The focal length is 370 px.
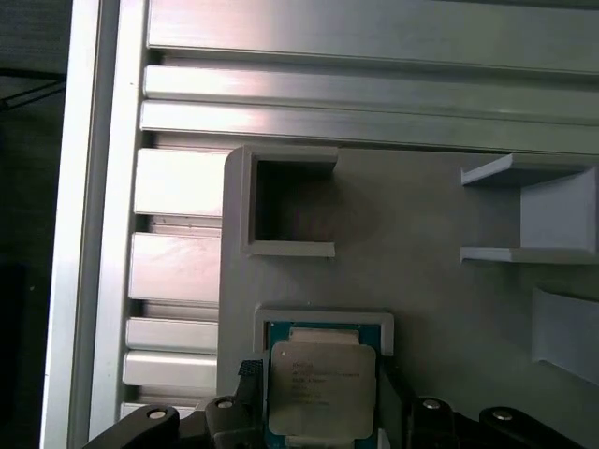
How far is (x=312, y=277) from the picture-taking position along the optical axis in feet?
0.545

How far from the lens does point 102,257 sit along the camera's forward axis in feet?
0.571

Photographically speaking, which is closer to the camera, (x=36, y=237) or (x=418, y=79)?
(x=418, y=79)

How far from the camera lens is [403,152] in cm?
16.9

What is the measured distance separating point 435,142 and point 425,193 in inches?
1.06

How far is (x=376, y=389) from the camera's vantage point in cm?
15.2

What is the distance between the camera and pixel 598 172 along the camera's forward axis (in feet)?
0.420

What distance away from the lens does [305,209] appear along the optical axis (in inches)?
6.60

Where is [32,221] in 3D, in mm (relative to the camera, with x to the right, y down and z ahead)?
(-746, -20, 1033)

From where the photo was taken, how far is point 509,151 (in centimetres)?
17.5

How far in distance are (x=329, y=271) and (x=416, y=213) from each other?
1.86 inches

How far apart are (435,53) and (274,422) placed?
181mm

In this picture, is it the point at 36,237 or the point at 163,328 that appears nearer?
the point at 163,328

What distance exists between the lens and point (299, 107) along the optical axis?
17.7cm

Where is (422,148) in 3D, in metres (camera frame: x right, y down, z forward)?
(0.059, -0.038, 0.176)

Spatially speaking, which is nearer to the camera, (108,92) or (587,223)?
(587,223)

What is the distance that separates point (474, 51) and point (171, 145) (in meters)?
0.153

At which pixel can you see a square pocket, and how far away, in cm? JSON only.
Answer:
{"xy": [292, 202], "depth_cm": 16.8}
